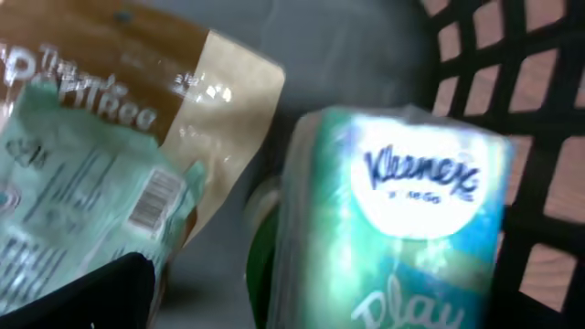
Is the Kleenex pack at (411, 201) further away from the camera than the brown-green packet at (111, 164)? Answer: No.
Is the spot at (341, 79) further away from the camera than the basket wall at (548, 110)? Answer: Yes.
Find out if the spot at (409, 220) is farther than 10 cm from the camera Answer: No.
